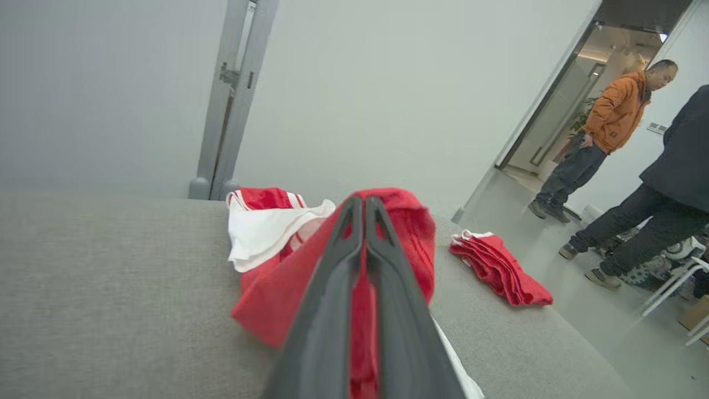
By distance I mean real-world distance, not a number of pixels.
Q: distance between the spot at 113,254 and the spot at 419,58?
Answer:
74.4 centimeters.
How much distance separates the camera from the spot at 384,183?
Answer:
89.7 centimeters.
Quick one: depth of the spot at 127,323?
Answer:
18.9 centimeters.
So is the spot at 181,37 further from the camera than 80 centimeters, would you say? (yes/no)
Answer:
No.
